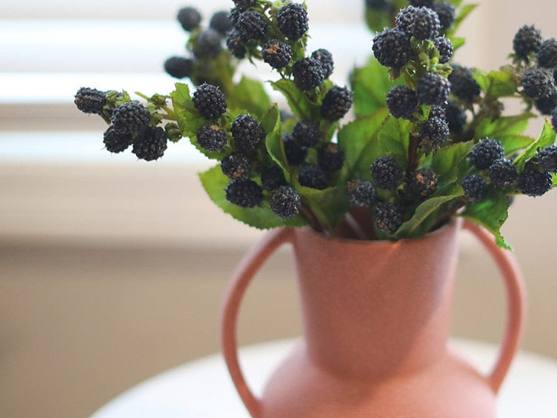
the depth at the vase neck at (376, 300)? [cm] 80.1 cm
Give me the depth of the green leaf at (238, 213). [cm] 81.9 cm
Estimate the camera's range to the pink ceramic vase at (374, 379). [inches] 32.1 in
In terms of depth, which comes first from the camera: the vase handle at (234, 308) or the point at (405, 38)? the point at (405, 38)
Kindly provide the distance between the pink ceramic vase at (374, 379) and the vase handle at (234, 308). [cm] 10.4 cm
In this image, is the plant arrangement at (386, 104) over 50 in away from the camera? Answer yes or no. no
